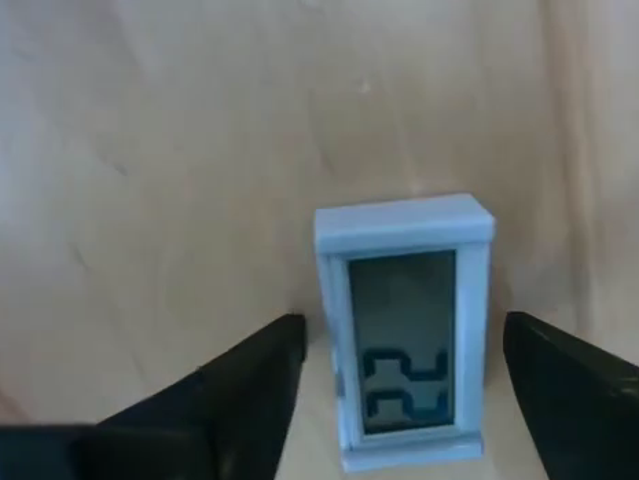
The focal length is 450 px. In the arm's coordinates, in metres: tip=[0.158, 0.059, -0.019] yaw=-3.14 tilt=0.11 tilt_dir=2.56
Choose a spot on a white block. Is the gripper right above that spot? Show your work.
White block: at (401, 330)
Spot straight below the gripper: (404, 329)
Offset right in the picture: about -0.002 m
Offset up in the picture: about 0.005 m
Picture right, in the arm's axes = (cos(yaw), sin(yaw)) = (cos(-3.14), sin(-3.14)) = (-1.000, -0.002)
Picture up, in the arm's axes = (-sin(yaw), cos(yaw)) = (0.002, -1.000)
Move = offset right * picture right + offset up * picture up = -0.002 * (-1.000, -0.002) + 0.005 * (0.002, -1.000) = (0.002, -0.005) m
Target = tip + move = (0.158, 0.059) + (0.002, -0.005) = (0.160, 0.054) m
Length of the move = sqrt(0.002^2 + (-0.005)^2) = 0.005 m
Lined up (within 0.02 m)? 0.005 < 0.02, so yes
